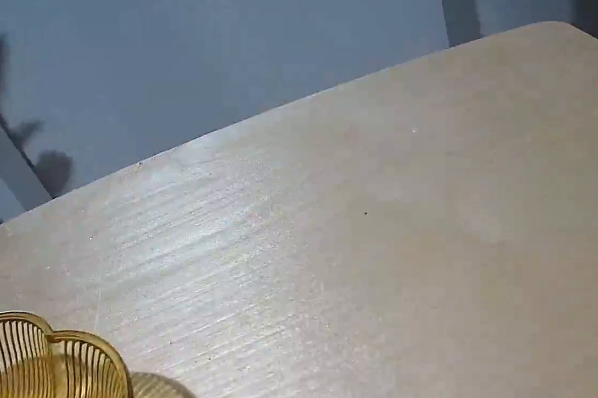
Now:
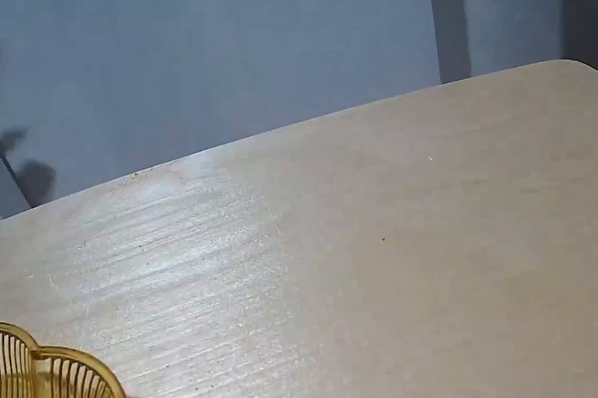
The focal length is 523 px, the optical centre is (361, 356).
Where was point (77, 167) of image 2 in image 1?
[94, 155]
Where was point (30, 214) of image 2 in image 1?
[45, 208]
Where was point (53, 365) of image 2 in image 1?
[66, 347]
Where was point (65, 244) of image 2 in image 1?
[78, 235]
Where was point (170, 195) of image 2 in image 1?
[172, 182]
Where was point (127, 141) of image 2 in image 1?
[140, 126]
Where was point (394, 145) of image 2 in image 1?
[380, 120]
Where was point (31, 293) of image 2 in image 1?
[49, 283]
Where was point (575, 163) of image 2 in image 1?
[553, 128]
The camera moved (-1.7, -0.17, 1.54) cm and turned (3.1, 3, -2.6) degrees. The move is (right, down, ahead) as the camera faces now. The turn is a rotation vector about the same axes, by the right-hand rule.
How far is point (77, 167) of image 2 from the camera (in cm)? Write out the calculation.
Same point in image 1: (94, 155)
Lens distortion: too large to triangulate
Estimated depth ≈ 153.5 cm
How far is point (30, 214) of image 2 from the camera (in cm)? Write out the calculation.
Same point in image 1: (45, 208)
Lens distortion: too large to triangulate
Estimated depth ≈ 33.1 cm
